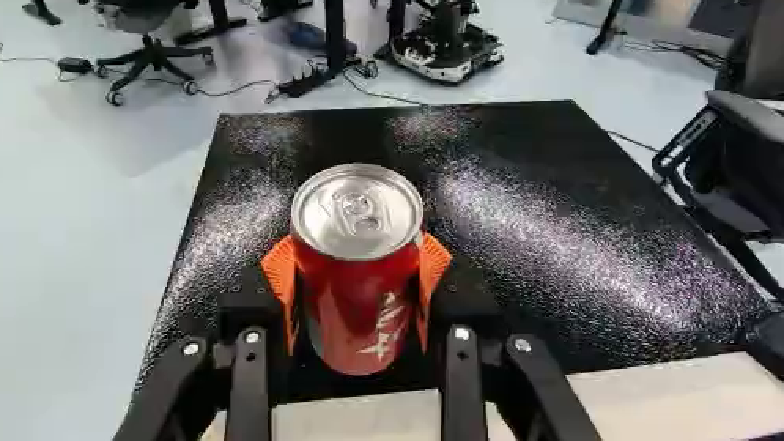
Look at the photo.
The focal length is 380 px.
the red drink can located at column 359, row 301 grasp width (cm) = 4.9
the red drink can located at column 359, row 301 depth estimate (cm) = 15.6
